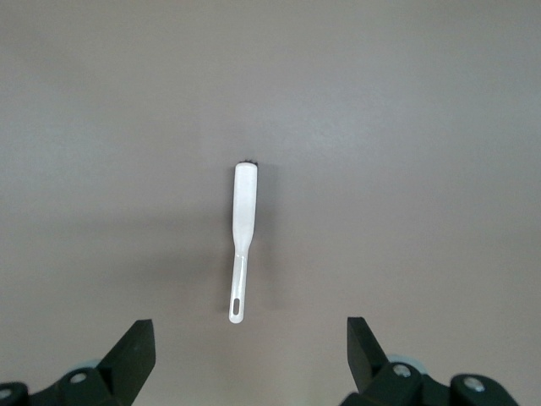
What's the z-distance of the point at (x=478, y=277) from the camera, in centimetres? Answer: 62.7 centimetres.
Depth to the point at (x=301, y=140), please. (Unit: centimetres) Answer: 59.4 centimetres.
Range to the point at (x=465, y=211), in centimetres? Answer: 61.0 centimetres.
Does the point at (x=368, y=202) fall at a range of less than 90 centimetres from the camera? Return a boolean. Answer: True
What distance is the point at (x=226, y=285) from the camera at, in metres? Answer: 0.632 metres.
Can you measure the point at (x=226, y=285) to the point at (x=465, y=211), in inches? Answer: 18.7 inches.
